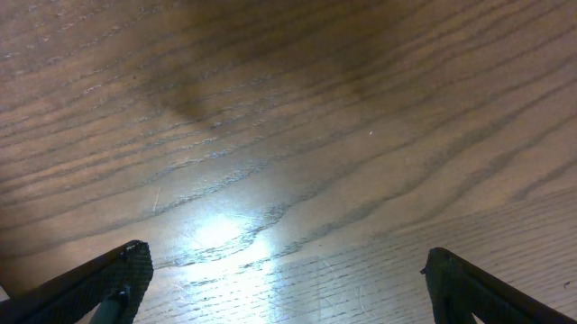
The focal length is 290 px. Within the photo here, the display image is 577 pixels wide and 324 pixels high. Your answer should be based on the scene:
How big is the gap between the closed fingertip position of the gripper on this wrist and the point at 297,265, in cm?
7.6

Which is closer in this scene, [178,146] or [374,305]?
[178,146]

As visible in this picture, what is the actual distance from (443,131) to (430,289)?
86 mm

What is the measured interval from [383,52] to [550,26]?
0.080 m

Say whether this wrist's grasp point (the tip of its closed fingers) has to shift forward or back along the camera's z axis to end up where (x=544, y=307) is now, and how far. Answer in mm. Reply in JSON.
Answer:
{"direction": "back", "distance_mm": 34}

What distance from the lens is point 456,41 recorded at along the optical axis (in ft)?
0.455

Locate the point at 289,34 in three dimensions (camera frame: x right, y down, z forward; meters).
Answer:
(0.002, -0.059, 0.136)

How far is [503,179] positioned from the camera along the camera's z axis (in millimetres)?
157

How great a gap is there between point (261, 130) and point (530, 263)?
0.578 feet

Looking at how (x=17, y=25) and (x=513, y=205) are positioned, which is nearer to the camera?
(x=17, y=25)

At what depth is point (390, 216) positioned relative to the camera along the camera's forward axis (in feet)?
0.526

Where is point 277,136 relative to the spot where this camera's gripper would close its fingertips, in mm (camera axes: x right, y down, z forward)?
(-4, -47, 52)

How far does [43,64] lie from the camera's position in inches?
5.32

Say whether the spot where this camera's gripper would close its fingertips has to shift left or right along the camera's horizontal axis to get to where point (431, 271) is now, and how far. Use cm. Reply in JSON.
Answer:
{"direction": "right", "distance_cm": 4.7}

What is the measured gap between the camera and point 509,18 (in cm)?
13.7

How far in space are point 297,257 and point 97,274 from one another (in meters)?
0.109

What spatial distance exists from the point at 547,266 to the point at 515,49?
0.129 metres

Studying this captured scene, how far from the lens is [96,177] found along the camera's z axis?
0.491 feet

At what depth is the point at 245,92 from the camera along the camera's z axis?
142mm

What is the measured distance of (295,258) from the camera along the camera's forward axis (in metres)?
0.165

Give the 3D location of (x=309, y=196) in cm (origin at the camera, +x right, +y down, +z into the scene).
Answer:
(1.3, 1.9, 15.6)

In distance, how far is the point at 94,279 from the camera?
0.072m

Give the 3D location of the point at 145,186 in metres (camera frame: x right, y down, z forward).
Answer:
(-0.073, 0.014, 0.152)

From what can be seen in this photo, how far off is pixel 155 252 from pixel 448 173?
0.165 meters
